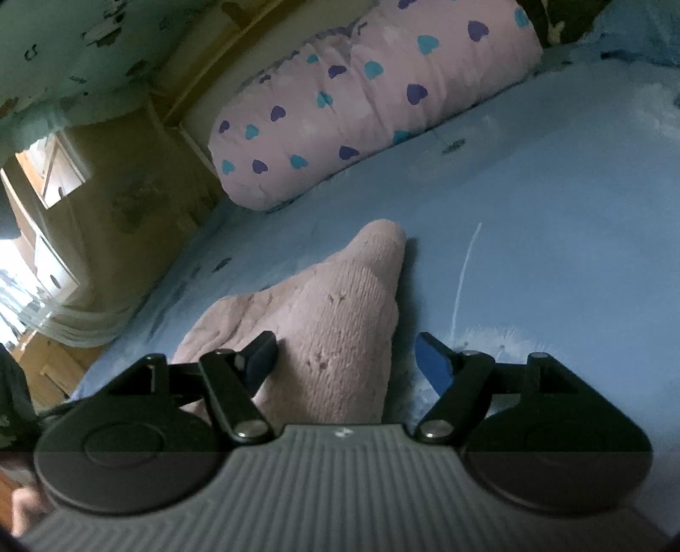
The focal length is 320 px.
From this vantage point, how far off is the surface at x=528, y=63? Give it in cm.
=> 44.5 centimeters.
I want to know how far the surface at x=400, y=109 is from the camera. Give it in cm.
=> 55.0 centimeters.
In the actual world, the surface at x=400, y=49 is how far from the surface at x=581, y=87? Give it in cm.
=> 33.1 centimeters.
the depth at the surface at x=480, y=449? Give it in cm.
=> 4.7 centimeters.
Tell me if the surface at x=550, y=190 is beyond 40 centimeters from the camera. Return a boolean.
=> False
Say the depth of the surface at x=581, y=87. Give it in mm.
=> 316 millimeters.
